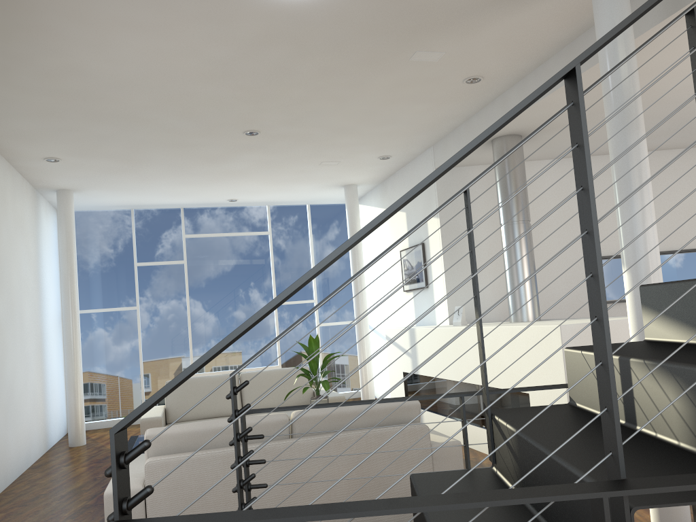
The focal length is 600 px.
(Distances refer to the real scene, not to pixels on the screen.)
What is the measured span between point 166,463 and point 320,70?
89.3 inches

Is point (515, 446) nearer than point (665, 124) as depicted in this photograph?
Yes

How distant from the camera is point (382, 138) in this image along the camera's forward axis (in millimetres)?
4900

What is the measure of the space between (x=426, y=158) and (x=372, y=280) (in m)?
2.04

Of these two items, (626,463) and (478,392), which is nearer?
(626,463)

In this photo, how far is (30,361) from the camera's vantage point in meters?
5.05

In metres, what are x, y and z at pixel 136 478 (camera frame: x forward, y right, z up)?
(2.63, -0.92, -0.88)

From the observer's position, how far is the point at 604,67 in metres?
2.59

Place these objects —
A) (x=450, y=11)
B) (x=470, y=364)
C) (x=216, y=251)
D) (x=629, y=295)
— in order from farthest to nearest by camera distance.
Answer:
(x=216, y=251) → (x=470, y=364) → (x=450, y=11) → (x=629, y=295)

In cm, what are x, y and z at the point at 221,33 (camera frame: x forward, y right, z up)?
(294, -62, 119)

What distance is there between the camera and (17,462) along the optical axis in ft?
14.6

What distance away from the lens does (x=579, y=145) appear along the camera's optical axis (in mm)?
923

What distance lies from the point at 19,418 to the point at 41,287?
145 centimetres

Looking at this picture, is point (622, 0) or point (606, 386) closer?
point (606, 386)

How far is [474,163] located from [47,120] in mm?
3268

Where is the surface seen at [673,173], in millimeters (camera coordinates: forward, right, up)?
(5211, 2812, 892)

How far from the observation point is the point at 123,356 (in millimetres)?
6709

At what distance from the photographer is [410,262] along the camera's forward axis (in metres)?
5.84

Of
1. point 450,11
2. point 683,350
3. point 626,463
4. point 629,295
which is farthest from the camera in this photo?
point 450,11

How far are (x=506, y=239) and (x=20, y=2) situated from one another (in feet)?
10.6

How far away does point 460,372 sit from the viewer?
169 inches

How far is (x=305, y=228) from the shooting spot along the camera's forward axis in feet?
24.3

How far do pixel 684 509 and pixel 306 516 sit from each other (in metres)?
2.22
